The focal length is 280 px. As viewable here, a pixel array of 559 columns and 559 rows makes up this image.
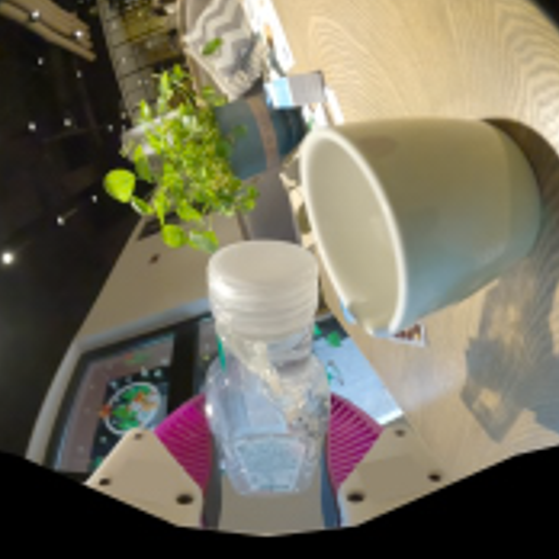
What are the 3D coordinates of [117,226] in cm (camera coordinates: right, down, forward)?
(-272.8, -90.7, 412.5)

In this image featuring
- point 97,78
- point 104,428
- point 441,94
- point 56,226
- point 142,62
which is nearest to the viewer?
point 441,94

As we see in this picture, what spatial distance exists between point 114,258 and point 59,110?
2740 mm

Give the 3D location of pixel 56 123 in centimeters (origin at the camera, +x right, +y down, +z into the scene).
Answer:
(-328.5, -235.3, 260.4)

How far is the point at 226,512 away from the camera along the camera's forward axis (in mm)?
597

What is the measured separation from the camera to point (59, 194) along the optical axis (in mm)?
2795

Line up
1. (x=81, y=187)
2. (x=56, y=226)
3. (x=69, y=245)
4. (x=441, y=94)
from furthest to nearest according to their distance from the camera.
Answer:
(x=81, y=187) → (x=69, y=245) → (x=56, y=226) → (x=441, y=94)

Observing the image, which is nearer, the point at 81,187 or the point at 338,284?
the point at 338,284

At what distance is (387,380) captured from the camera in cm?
37.7

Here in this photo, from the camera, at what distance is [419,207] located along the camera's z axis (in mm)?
68

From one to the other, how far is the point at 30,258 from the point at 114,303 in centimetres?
122.6

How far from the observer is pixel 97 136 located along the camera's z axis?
384.3 centimetres

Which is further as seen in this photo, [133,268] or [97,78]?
[97,78]

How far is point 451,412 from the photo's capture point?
0.691ft

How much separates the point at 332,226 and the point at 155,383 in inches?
60.86

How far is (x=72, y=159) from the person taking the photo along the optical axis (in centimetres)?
312.0

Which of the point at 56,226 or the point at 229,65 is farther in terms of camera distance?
the point at 56,226

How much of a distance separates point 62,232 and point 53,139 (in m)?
1.490

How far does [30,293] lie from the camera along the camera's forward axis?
1945 millimetres

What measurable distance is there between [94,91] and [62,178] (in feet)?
8.699

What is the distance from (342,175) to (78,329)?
2.623m

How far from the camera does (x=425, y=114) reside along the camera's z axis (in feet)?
0.456

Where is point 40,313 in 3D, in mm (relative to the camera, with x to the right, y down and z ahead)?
(-2406, 337, 2030)
